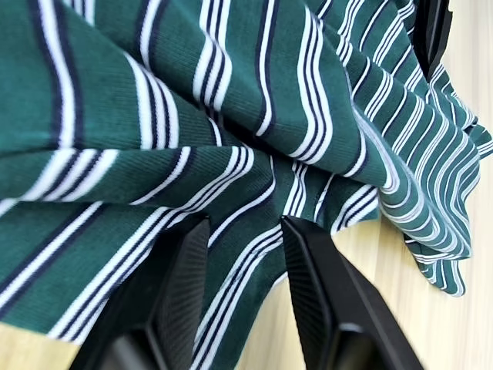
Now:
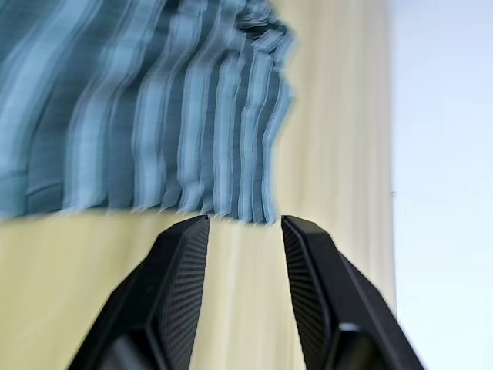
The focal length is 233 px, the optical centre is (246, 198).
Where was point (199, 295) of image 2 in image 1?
on the gripper
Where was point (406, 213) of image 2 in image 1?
out of view
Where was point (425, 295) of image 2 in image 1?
out of view
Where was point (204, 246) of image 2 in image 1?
on the gripper
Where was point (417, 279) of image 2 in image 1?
out of view
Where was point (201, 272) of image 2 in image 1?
on the gripper
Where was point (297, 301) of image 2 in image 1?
on the gripper
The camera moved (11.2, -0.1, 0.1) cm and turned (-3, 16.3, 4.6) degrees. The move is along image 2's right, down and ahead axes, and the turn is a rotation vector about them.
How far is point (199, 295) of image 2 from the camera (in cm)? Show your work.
Same point in image 1: it moves with the camera, so can't triangulate
Estimated depth ≈ 8.2 cm
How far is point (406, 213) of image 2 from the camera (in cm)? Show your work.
Same point in image 1: out of view, so can't triangulate
Estimated depth ≈ 58.6 cm
